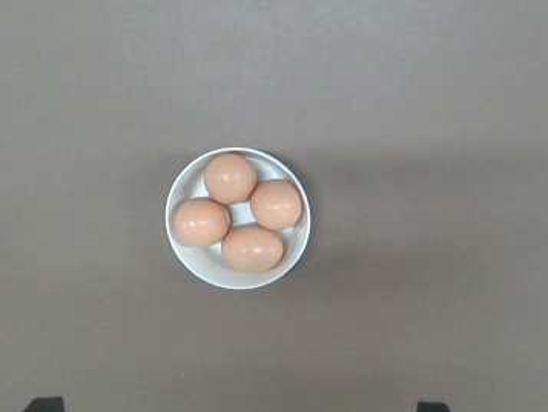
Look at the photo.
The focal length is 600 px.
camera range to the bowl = 51 cm
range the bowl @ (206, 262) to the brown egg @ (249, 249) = 4 cm
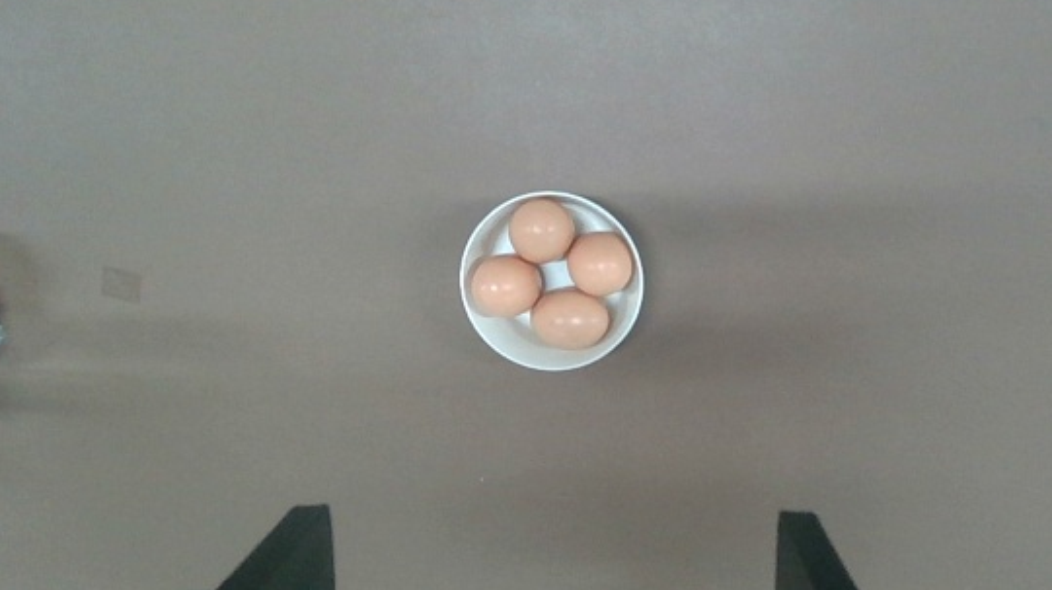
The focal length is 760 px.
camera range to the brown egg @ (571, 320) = 49 cm
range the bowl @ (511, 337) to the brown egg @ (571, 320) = 5 cm
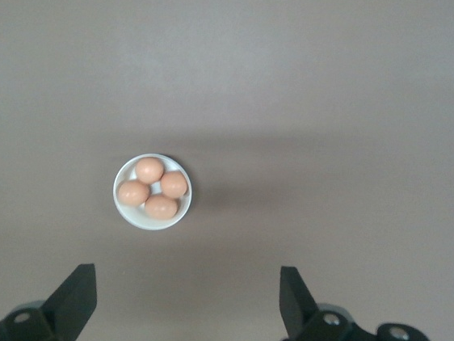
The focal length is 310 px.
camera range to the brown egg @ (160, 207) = 48 cm
